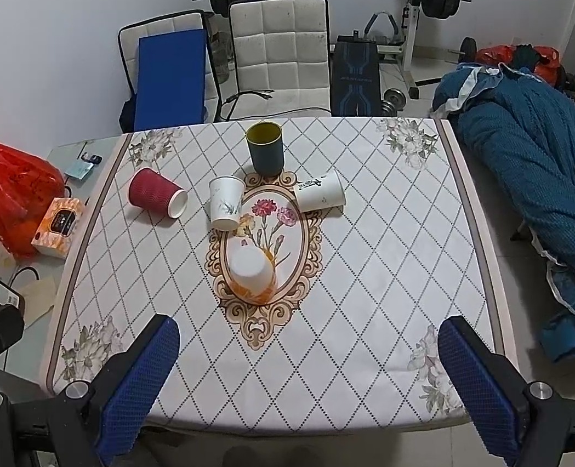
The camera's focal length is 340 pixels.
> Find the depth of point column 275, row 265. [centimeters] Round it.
about 61 cm
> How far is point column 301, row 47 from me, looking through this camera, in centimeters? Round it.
about 112 cm
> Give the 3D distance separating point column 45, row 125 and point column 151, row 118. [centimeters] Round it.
about 42 cm
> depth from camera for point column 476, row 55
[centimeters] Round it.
about 186 cm
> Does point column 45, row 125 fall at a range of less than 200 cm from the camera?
yep
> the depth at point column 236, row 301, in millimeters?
about 578 mm
